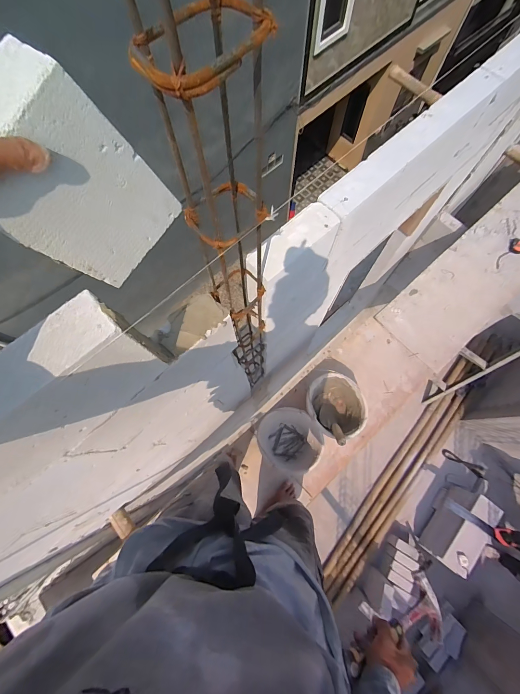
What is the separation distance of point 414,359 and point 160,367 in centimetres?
123.6

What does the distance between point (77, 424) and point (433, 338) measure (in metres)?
1.474

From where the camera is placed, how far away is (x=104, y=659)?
0.179 meters

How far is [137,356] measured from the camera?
426 mm

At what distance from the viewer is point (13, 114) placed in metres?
0.234

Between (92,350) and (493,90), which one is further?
(493,90)

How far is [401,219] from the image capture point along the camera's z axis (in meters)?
1.076

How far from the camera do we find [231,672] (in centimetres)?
21.0

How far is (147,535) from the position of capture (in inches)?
17.02

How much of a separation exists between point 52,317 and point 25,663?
0.302 m

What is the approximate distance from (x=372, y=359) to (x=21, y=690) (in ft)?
4.591

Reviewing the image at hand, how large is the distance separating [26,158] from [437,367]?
1.552m

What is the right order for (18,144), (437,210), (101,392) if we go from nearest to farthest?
(18,144) → (101,392) → (437,210)

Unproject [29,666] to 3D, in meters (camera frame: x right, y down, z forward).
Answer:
(-0.132, 0.183, 0.171)

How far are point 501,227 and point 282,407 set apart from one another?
62.60 inches

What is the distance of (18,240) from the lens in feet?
0.953

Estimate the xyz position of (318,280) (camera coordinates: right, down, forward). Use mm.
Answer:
(170, -194, 870)

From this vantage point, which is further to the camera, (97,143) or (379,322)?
(379,322)

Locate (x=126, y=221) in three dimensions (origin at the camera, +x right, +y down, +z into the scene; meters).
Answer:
(-0.164, -0.154, 0.366)

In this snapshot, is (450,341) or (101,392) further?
(450,341)

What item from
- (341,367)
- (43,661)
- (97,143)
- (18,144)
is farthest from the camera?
(341,367)

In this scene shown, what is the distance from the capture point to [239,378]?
1.037m

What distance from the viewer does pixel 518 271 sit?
5.013ft
